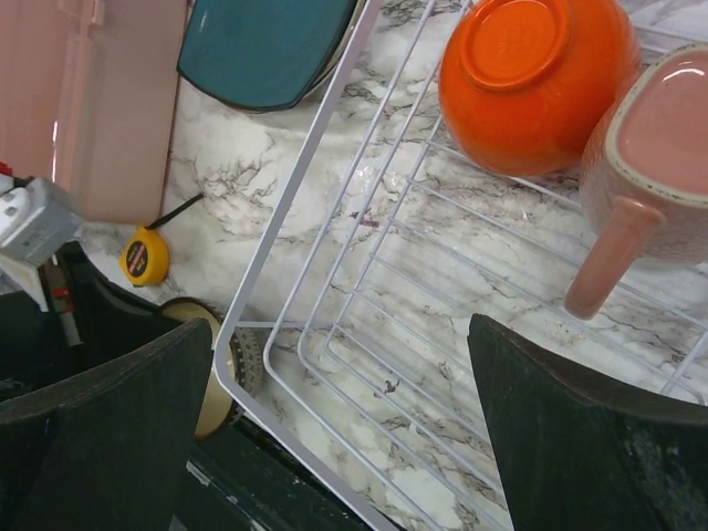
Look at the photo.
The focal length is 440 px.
Answer left or right: which side of the yellow tape measure is the hand on in the photo? right
To line up with the gripper, should the teal plate at 254,54 travel right or left across the picture? right
In this photo, which way must the yellow tape measure travel vertically to reach the orange bowl at 534,71: up or down? up
Would a leftward move of the gripper carry it away from the dish rack at 428,240? yes
From the camera's view, is my hand to the right of the pink mug? no
In terms of the image's left and right, which way does the orange bowl at 534,71 go to reach the pink mug? right
Can you tell me whether moving the gripper 18 inches forward would bring its fingertips beyond the yellow tape measure? yes
